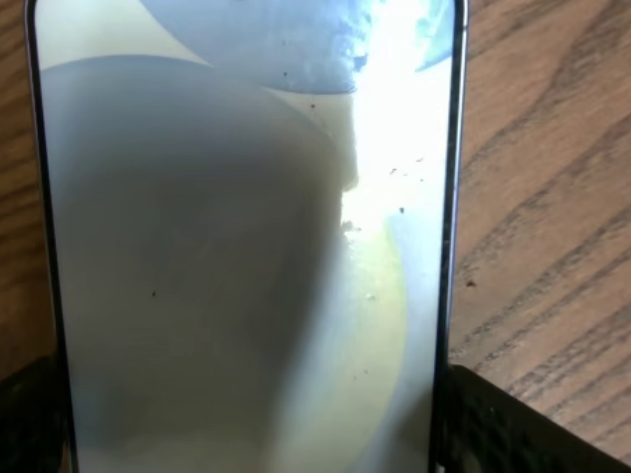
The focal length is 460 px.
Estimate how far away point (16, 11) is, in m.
0.08
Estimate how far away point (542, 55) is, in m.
0.09
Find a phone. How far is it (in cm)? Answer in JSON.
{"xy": [247, 94], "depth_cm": 7.7}
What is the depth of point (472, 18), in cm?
8.4
